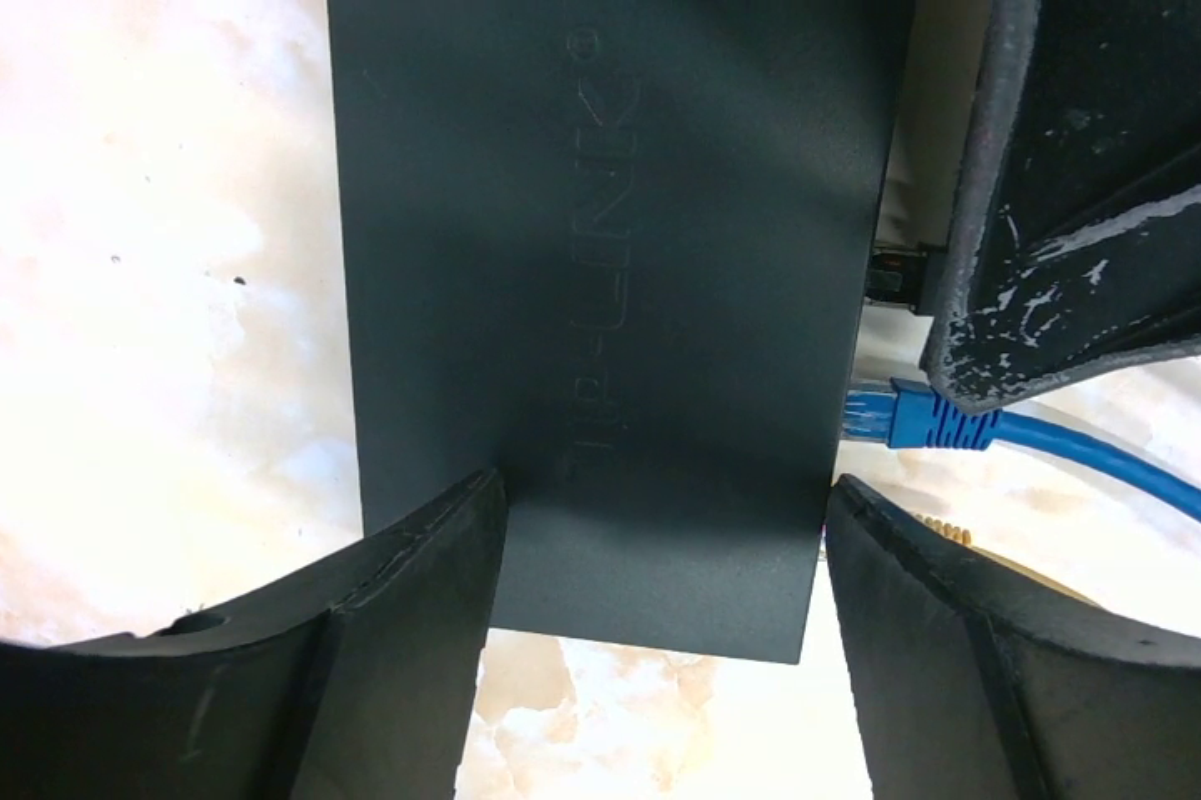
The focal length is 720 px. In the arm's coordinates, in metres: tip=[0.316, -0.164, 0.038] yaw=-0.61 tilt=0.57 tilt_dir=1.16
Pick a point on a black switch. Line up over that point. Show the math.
Black switch: pixel (608, 250)
Spot straight below the gripper: (659, 493)
Error right in the image: about -0.009 m
Error up in the image: about 0.050 m
Image right, in the arm's axes = (cos(yaw), sin(yaw)) = (cos(-0.61), sin(-0.61)) = (0.820, -0.573)
Image up, in the arm's axes = (-sin(yaw), cos(yaw)) = (0.573, 0.820)
Move = error right * image right + error up * image up = -0.009 * (0.820, -0.573) + 0.050 * (0.573, 0.820) = (0.021, 0.046) m
Target = tip + move = (0.316, -0.164) + (0.021, 0.046) = (0.337, -0.118) m
Length of the move = sqrt(0.021^2 + 0.046^2) = 0.051 m
Lined up already (within 0.02 m)? 0.051 >= 0.02, so no
